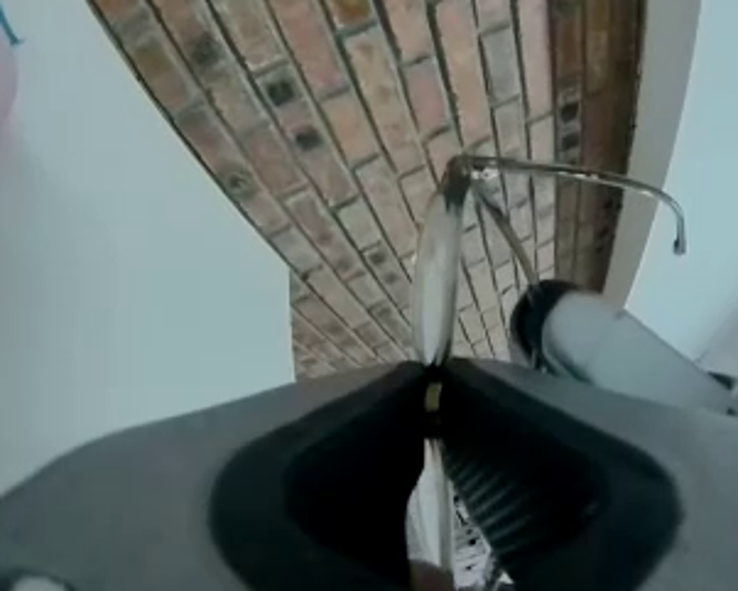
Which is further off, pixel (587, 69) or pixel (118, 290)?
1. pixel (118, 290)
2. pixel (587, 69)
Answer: 2
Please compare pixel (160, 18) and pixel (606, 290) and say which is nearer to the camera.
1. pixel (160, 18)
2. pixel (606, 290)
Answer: 1
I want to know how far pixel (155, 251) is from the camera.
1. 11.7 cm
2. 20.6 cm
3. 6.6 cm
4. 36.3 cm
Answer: 4
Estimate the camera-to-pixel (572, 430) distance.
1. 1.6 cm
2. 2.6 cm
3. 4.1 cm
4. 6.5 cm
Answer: 4
